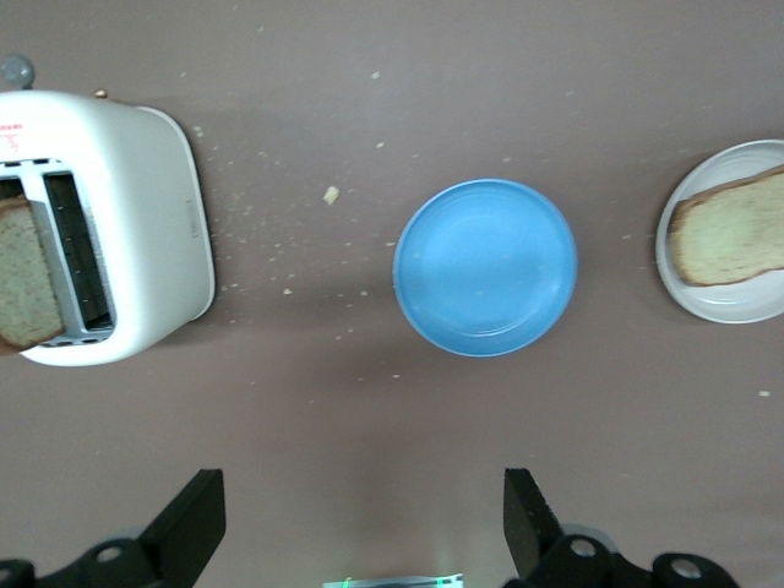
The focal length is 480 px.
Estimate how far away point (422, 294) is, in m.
0.54
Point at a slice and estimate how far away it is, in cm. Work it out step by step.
Pixel: (725, 238)
Endpoints: (719, 185), (749, 279)
Apparent size = sqrt((749 - 719)^2 + (279 - 185)^2) = 99 px
Real size ≈ 11.2 cm
Distance = focal length * real size / apparent size = 480 * 11.2 / 99 = 54.3 cm
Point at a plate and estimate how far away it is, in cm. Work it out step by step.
Pixel: (485, 256)
Endpoints: (393, 267), (576, 267)
Apparent size = 576 - 393 = 183 px
Real size ≈ 20.0 cm
Distance = focal length * real size / apparent size = 480 * 20.0 / 183 = 52.5 cm
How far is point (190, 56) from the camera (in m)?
0.48
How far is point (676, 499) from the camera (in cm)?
62.1
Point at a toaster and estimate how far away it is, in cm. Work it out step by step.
Pixel: (104, 168)
Endpoints: (88, 96), (124, 356)
Apparent size = sqrt((124 - 88)^2 + (356 - 96)^2) = 262 px
Real size ≈ 21.1 cm
Distance = focal length * real size / apparent size = 480 * 21.1 / 262 = 38.7 cm
